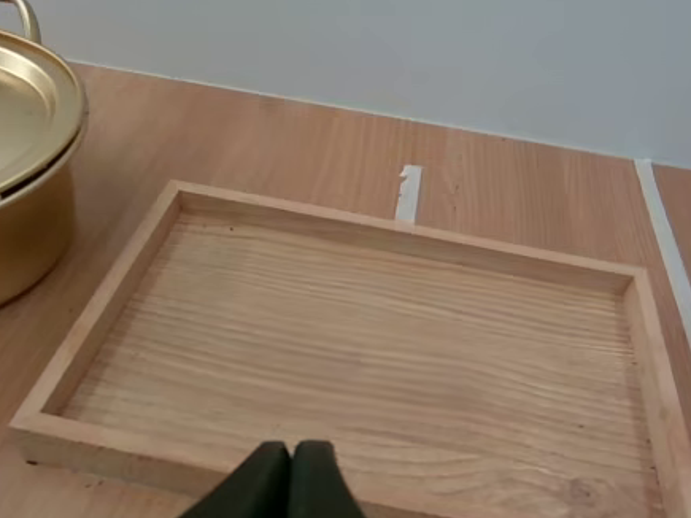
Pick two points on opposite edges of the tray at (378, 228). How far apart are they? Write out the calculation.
Actual span: about 26.3 cm
Edge pixels: (83, 313), (688, 437)
Apparent span = sqrt((688 - 83)^2 + (437 - 313)^2) = 618 px
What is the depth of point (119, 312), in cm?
28.7
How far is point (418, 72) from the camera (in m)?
0.43
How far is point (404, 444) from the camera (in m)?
0.26
